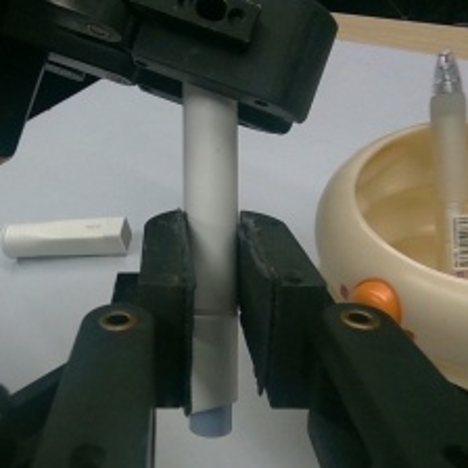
closer to camera (the frosted translucent pen vs the white marker cap) = The frosted translucent pen
grip width for the white marker cap = 24 mm
max dimension of the white marker cap = 89 mm
est. distance the white marker cap at (65, 237) to the frosted translucent pen at (454, 161) = 224 mm
